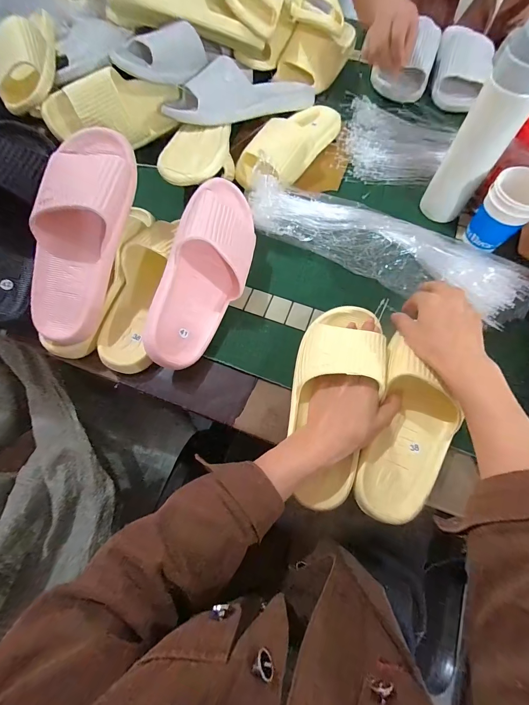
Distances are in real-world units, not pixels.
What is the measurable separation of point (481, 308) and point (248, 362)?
1.038 ft

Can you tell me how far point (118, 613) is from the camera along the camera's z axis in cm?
23.3

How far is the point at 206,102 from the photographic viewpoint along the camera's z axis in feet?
1.710

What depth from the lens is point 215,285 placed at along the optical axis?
421mm

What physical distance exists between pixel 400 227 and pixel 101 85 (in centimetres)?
50.7

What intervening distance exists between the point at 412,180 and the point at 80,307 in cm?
56.2

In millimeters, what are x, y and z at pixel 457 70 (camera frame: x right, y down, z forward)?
(379, -553, 627)

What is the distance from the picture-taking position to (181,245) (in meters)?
0.376

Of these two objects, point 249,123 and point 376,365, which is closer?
point 376,365

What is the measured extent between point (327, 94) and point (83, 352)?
0.708 metres

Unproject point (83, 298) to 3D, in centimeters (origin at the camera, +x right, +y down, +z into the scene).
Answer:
(-21.7, -6.5, 38.5)

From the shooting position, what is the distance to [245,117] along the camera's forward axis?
0.559m

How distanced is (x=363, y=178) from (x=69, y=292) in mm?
501

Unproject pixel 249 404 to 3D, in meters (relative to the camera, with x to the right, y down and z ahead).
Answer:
(-0.019, 0.066, 0.407)

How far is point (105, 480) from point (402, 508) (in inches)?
17.79

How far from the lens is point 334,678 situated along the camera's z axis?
0.229 m

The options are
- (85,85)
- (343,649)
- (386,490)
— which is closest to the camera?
(343,649)

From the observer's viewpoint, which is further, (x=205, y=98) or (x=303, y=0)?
(x=303, y=0)

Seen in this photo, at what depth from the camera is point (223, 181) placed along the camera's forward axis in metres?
0.432

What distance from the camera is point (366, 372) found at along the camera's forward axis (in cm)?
35.5

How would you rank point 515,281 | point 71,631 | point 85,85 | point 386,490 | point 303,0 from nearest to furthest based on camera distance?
point 71,631
point 386,490
point 515,281
point 85,85
point 303,0

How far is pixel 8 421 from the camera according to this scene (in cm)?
66.2

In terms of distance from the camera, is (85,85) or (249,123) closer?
(85,85)
